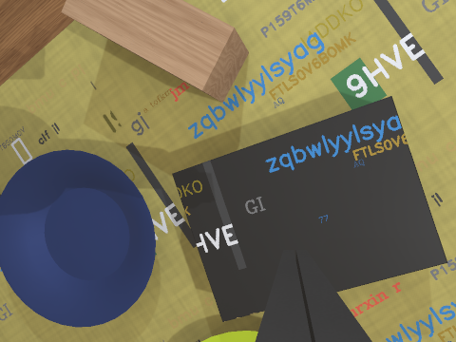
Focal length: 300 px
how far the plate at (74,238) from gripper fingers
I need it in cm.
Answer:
The gap from the gripper tips to the plate at (74,238) is around 21.5 cm.
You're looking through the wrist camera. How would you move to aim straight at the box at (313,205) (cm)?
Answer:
Centering the claw on the box at (313,205) means moving it 1.7 cm right and 0.1 cm up.
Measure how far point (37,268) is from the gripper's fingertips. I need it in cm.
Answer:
Right now, point (37,268) is 24.3 cm from the gripper tips.
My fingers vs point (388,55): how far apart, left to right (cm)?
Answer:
Taken left-right from the claw, point (388,55) is located 7.3 cm right.
